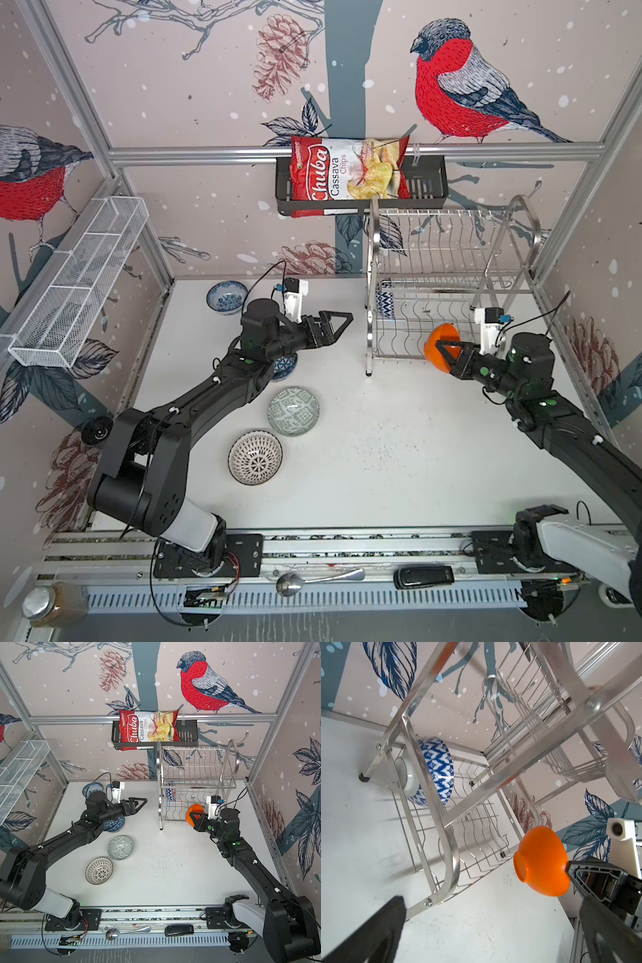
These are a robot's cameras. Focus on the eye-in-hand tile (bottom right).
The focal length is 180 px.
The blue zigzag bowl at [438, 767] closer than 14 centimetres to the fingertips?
No
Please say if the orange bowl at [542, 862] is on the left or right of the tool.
Right, that's it.
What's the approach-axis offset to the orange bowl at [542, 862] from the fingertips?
Roughly 14.4 centimetres ahead of the tips.
